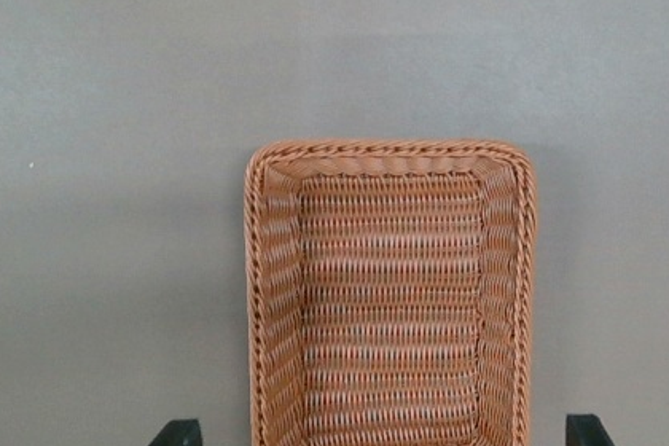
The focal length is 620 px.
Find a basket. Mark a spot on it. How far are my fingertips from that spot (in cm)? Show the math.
Where the fingertips would meet: pixel (385, 427), depth ~ 16.4 cm
Basket: pixel (387, 249), depth ~ 57.7 cm
Forward = object depth - fingertip depth = 57.7 - 16.4 = 41.3 cm
Right of the fingertips ~ -2.5 cm
Down from the fingertips ~ -1.7 cm
Straight-line distance = sqrt(forward**2 + right**2 + down**2) = sqrt(41.3**2 + (-2.5)**2 + (-1.7)**2) = 41.4 cm
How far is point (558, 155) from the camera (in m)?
0.578
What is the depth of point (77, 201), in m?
0.570
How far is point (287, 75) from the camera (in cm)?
56.2
